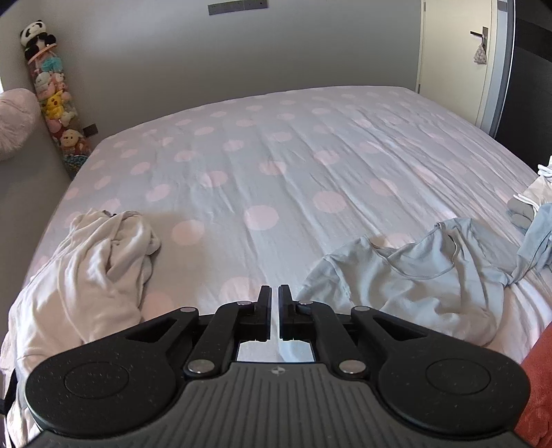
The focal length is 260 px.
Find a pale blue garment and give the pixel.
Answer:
[538, 238]

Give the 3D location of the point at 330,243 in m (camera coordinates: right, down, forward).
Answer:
(0.095, 0.024, 0.454)

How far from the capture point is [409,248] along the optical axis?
0.430 m

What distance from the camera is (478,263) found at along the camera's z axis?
388mm

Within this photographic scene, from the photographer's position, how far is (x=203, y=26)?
1341mm

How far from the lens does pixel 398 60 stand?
1815 millimetres

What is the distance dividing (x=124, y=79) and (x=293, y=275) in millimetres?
1955

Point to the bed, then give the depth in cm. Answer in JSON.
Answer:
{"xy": [276, 165], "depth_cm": 64.3}

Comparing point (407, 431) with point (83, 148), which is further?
point (83, 148)

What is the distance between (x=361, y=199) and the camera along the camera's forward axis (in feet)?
1.755

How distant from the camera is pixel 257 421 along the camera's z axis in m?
0.042

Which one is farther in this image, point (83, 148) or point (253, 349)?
point (83, 148)

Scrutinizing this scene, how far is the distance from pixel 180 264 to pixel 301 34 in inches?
76.66

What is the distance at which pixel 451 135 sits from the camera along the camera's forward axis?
2.519ft

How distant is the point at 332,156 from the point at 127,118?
5.846 ft

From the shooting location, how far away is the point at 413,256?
41.8 centimetres

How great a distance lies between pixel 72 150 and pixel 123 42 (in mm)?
902

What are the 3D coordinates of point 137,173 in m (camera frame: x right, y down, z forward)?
(-0.430, -0.174, 0.693)

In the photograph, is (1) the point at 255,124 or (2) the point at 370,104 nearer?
(1) the point at 255,124

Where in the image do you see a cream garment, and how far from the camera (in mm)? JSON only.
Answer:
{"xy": [100, 269], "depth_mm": 341}
